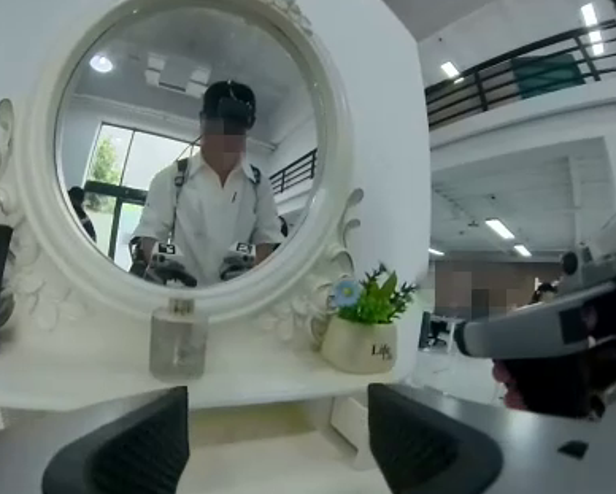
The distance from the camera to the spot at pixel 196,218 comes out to 0.346 m.
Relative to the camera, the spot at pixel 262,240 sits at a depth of 0.395 m.
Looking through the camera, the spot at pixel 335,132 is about 0.455 m away.
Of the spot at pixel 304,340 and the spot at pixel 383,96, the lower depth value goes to the spot at pixel 304,340.
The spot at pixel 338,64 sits 0.528 m from the camera.
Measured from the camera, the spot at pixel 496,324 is 0.118 m away.
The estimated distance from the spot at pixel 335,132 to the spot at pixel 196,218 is 0.310 m.
